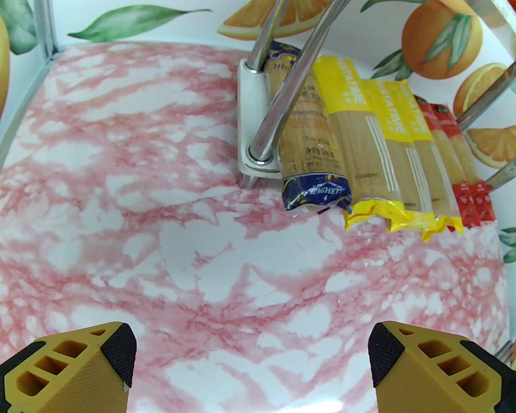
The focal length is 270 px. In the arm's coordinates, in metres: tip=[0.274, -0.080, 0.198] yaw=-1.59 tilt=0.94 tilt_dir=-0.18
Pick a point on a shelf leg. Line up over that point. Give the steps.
Shelf leg: pixel (282, 101)
Spot straight below the gripper: (196, 331)
Error right in the picture ≈ 0.045 m
Error up in the picture ≈ 0.169 m
Picture right, in the arm's axes = (cos(yaw), sin(yaw)) = (cos(-1.59), sin(-1.59)) = (-0.019, -1.000)
Picture up, in the arm's axes = (-sin(yaw), cos(yaw)) = (1.000, -0.019)
Move = error right · picture right + error up · picture up = 0.045 · (-0.019, -1.000) + 0.169 · (1.000, -0.019) = (0.168, -0.048) m
Goal = tip + move = (0.274, -0.080) + (0.168, -0.048) = (0.442, -0.128) m
Length of the move = √(0.168² + (-0.048)²) = 0.175 m
Lined up before the move (within 0.02 m)? 0.175 ≥ 0.02, so no
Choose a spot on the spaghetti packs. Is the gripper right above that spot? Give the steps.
Spaghetti packs: pixel (379, 157)
Spot straight below the gripper: (196, 331)
Error right in the picture ≈ 0.182 m
Error up in the picture ≈ 0.173 m
Picture right, in the arm's axes = (cos(yaw), sin(yaw)) = (cos(-1.59), sin(-1.59)) = (-0.019, -1.000)
Picture up, in the arm's axes = (-sin(yaw), cos(yaw)) = (1.000, -0.019)
Move = error right · picture right + error up · picture up = 0.182 · (-0.019, -1.000) + 0.173 · (1.000, -0.019) = (0.170, -0.185) m
Goal = tip + move = (0.274, -0.080) + (0.170, -0.185) = (0.444, -0.265) m
Length of the move = √(0.170² + (-0.185)²) = 0.251 m
Lined up (within 0.02 m)? 0.251 ≥ 0.02, so no
